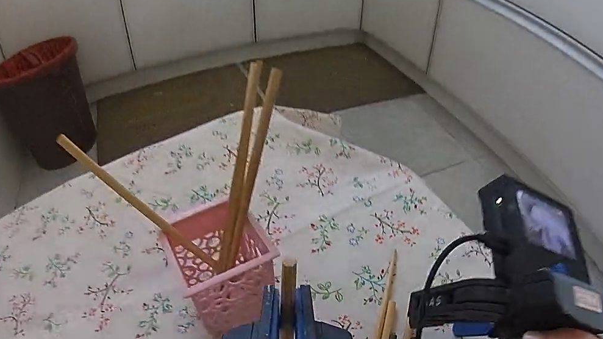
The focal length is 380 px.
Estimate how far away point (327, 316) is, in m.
0.350
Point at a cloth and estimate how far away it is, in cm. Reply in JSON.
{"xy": [81, 306], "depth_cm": 34.8}
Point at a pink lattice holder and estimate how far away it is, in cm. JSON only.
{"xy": [227, 300], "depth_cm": 29.0}
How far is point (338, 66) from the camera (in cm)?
121.8
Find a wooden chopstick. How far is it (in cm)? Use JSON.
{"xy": [253, 91], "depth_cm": 28.9}
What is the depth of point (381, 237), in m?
0.411
